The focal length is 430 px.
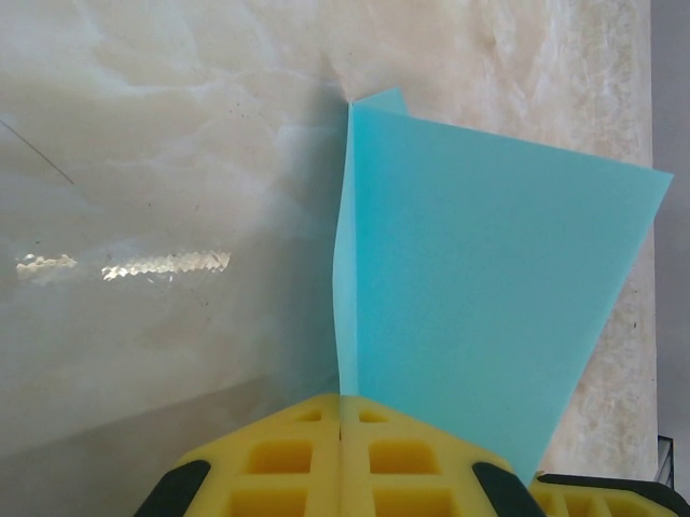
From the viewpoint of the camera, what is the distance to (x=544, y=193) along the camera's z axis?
0.388ft

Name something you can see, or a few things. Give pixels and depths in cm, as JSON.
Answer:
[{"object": "paper", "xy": [485, 291], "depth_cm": 12.0}]

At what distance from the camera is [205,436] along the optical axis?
0.294 feet

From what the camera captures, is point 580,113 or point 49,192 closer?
point 49,192

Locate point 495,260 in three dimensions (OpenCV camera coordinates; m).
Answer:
(0.044, -0.001, 0.119)

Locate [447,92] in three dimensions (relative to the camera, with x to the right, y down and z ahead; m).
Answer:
(0.041, -0.064, 0.158)

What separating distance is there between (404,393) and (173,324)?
68 mm

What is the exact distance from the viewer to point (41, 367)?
0.227 feet

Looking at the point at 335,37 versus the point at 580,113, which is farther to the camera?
the point at 580,113

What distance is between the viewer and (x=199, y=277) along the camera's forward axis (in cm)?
8.9

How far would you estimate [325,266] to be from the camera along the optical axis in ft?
0.373

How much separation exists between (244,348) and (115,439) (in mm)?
30

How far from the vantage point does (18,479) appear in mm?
67

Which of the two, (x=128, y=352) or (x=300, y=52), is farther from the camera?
(x=300, y=52)

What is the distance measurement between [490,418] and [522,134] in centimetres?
14.4

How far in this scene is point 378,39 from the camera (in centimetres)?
13.0

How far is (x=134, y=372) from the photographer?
0.080 metres

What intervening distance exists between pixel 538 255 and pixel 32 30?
12.4 cm
